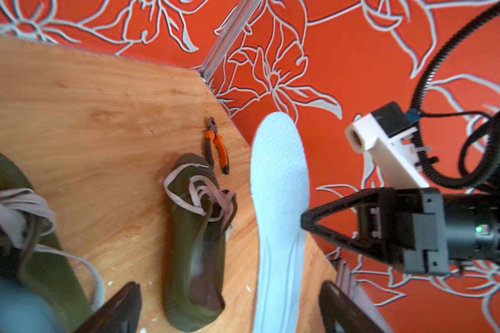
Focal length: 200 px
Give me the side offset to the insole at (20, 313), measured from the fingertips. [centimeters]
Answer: 16 cm left.
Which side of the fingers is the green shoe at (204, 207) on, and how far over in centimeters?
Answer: 4 cm left.
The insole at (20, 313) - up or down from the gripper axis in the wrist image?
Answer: Down.
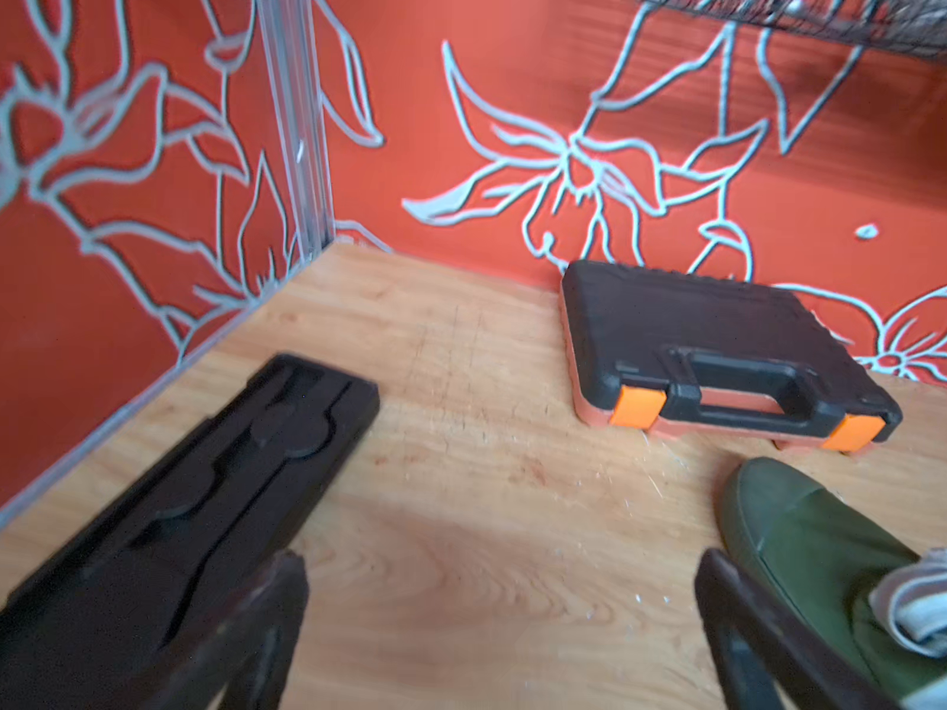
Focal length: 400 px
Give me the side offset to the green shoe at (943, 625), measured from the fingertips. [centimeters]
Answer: 20 cm right.
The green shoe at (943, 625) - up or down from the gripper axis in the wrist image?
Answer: Down.
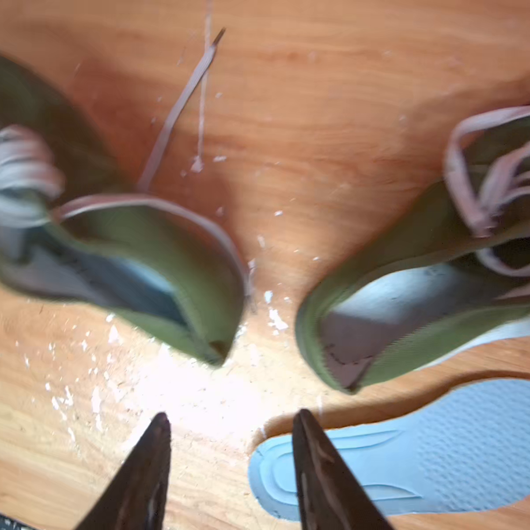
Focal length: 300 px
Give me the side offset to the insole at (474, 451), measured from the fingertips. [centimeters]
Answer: 18 cm right.
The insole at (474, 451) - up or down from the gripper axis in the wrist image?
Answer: Down.
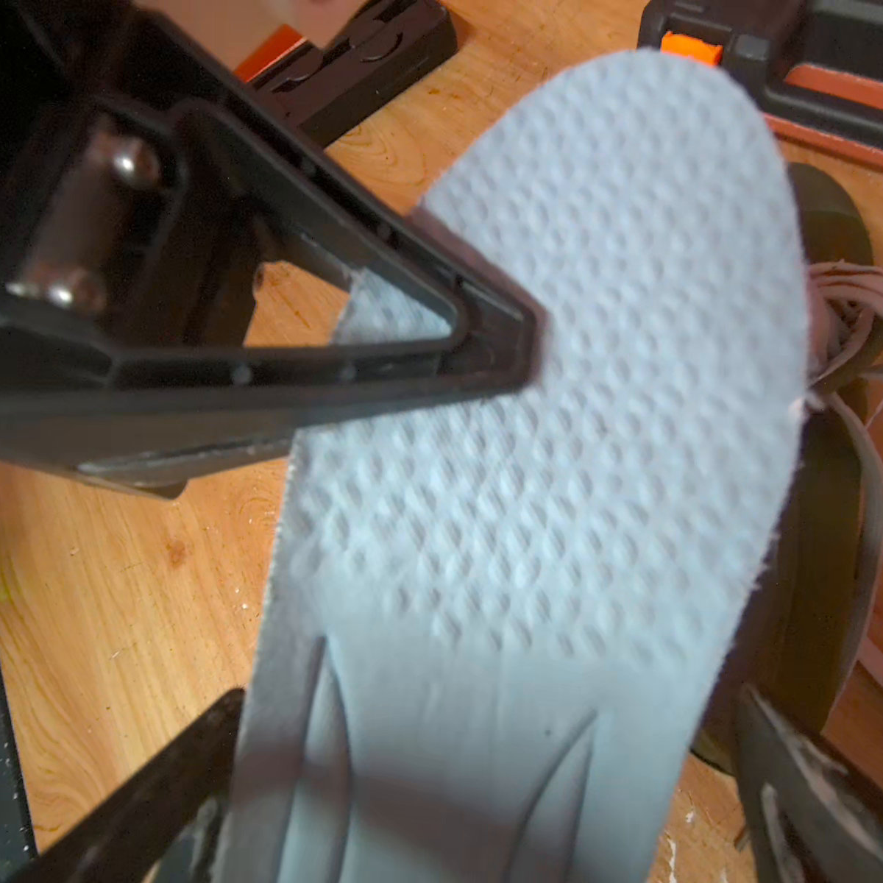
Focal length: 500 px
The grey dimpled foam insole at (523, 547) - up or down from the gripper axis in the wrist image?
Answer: Up.
